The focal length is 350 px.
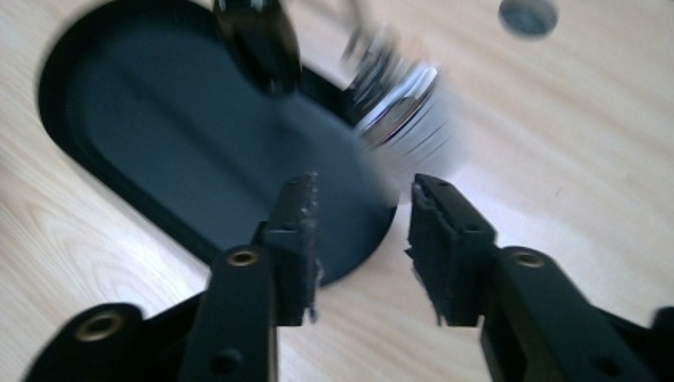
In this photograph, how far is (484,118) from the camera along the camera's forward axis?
272 millimetres

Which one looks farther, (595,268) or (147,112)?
(147,112)

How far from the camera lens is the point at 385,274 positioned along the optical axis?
0.802ft

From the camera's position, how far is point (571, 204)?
0.25 meters

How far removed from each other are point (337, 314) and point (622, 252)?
0.21 m

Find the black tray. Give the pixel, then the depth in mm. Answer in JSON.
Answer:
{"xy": [159, 144], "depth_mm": 274}

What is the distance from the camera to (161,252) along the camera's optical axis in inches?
10.01

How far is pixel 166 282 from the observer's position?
249 mm

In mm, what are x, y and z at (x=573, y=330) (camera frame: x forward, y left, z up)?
(53, -36, -21)

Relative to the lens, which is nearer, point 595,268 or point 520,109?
point 595,268

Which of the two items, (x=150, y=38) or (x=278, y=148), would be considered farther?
(x=150, y=38)

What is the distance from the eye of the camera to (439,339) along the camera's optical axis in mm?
233

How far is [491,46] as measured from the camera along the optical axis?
11.33 inches

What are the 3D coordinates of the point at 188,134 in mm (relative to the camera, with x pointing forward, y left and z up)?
(275, 118, 45)

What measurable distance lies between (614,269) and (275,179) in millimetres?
251

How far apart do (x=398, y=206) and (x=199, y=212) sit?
0.488 feet

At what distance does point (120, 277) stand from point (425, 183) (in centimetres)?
24.8

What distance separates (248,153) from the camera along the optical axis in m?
0.27
